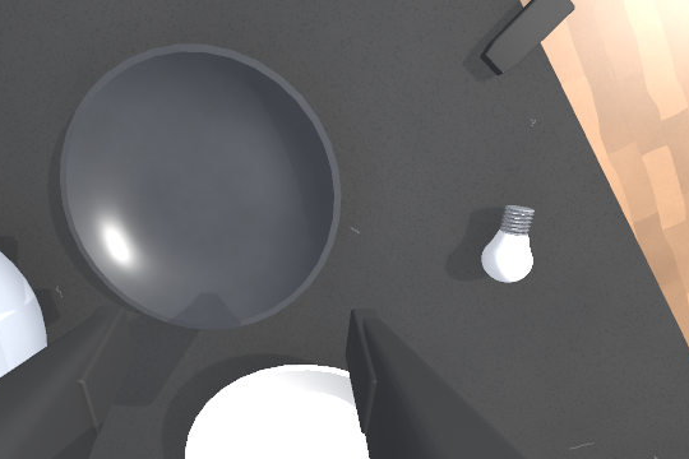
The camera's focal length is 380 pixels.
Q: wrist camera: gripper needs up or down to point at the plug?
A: up
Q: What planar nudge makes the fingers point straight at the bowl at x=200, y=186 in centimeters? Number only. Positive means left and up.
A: (+2.7, +1.4)
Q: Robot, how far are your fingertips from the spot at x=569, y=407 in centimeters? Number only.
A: 20.1
